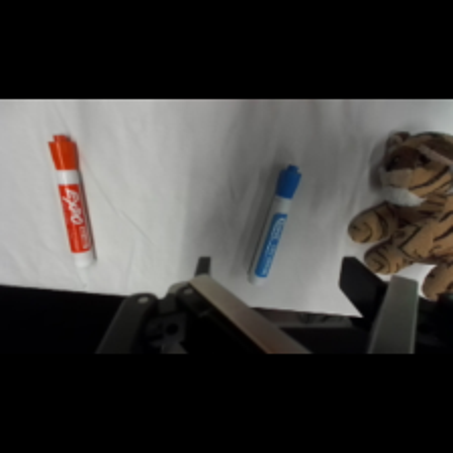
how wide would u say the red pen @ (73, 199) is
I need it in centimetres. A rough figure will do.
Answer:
2 cm.
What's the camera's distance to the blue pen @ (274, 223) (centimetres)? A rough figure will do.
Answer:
24 cm.
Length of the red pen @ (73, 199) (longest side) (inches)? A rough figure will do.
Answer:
5 in.
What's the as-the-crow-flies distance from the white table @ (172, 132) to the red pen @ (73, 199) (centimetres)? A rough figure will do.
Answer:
11 cm.
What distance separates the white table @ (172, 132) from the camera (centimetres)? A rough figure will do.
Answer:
22 cm.
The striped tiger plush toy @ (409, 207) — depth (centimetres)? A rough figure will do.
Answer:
20 cm.
